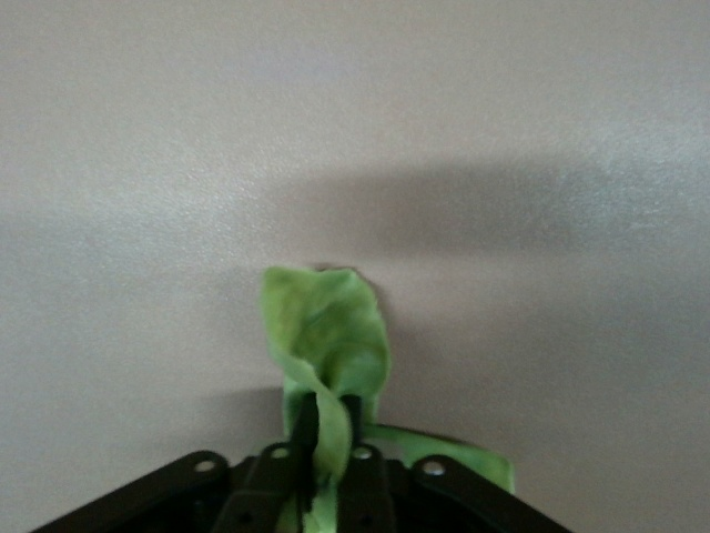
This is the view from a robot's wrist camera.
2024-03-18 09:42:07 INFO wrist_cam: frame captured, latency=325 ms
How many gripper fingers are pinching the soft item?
Two gripper fingers are pinching it.
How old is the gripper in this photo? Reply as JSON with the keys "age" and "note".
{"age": null, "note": "The photo can't show how old the gripper is."}
Let me know the depth of the spot located at (323, 323). (Unit: m) Return JSON.
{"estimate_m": 0.141}
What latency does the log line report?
325 ms
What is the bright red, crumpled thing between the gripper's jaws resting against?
It's green, not red; a plain greyish surface.
